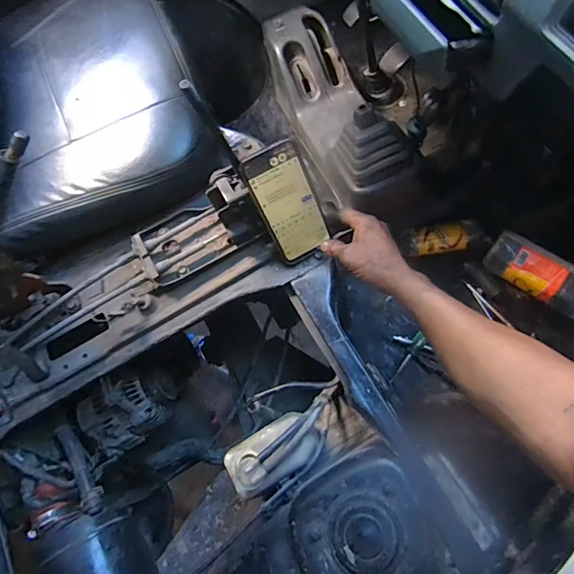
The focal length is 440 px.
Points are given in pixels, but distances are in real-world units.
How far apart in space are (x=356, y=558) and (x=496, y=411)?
24.2 cm

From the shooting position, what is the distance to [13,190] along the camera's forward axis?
64.5 centimetres

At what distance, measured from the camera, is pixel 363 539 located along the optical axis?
0.497m

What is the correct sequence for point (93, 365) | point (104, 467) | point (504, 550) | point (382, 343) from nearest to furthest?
point (504, 550) < point (93, 365) < point (104, 467) < point (382, 343)

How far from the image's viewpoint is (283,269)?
2.059ft

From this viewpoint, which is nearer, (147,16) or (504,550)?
(504,550)

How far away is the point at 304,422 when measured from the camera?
64.2 cm

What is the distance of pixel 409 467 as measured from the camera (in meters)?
0.533

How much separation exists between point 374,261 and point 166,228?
319 millimetres

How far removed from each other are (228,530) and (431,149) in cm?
82.3

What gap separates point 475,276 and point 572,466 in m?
0.512

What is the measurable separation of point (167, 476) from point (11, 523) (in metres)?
0.258

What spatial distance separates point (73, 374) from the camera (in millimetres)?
621

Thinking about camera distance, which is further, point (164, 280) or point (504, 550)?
point (164, 280)

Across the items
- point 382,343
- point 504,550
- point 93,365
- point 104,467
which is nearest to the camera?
point 504,550

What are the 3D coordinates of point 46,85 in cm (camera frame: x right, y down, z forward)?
(-36.6, -30.7, 67.0)

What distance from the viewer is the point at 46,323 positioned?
641 mm

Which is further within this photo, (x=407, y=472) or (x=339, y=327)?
(x=339, y=327)

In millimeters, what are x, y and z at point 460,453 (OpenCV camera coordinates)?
(289, 274, 718)

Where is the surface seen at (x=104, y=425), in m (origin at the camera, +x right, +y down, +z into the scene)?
(-0.278, 0.210, 0.684)

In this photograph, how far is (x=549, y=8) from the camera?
0.310 m

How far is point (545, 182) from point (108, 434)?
2.629ft

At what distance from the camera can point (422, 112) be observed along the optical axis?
0.818 m
